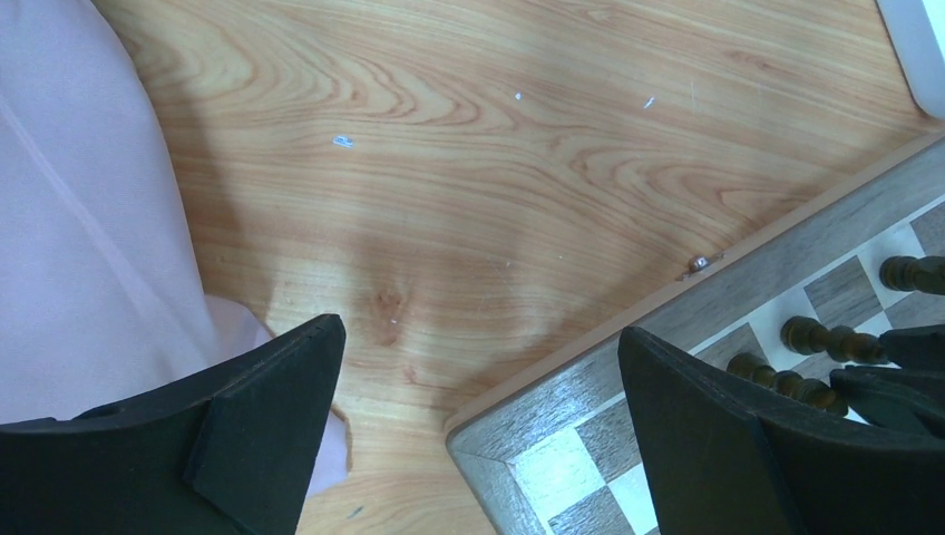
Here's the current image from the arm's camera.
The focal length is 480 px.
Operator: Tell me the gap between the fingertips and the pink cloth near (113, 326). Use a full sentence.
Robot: Measured from the fingertips, the pink cloth is 12.2 cm away.
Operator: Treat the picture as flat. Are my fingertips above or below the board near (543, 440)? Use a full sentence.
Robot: In the picture, the fingertips are above the board near (543, 440).
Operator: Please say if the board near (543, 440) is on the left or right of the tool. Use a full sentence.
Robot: To grasp the board, the jaws have to slide right.
